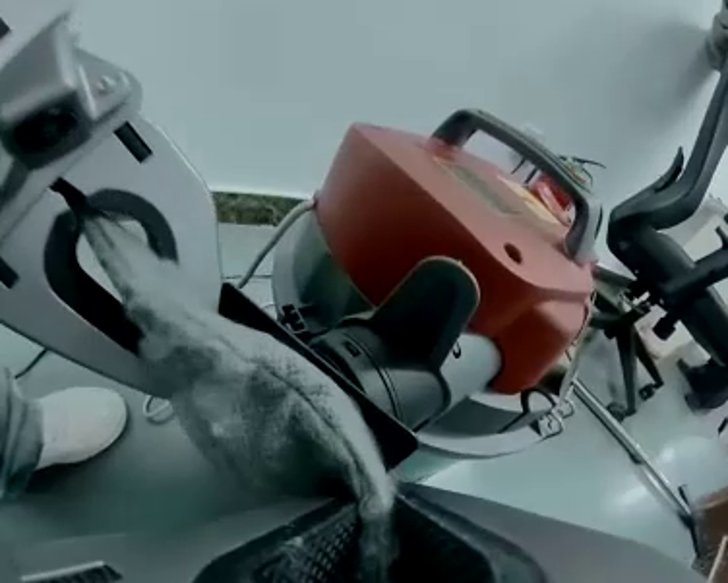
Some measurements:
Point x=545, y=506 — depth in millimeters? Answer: 473
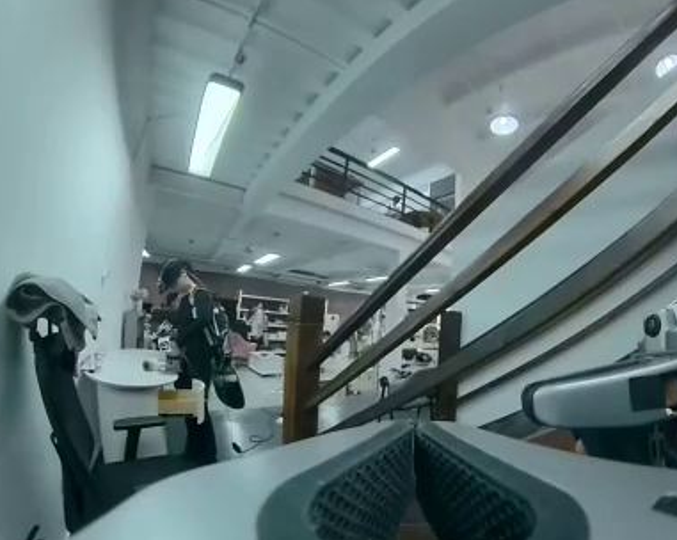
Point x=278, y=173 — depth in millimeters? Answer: 2538
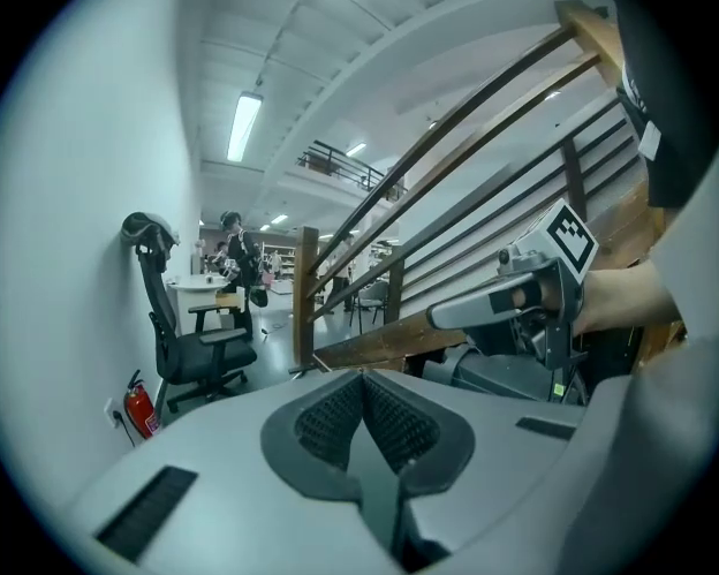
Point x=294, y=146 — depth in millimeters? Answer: 1774
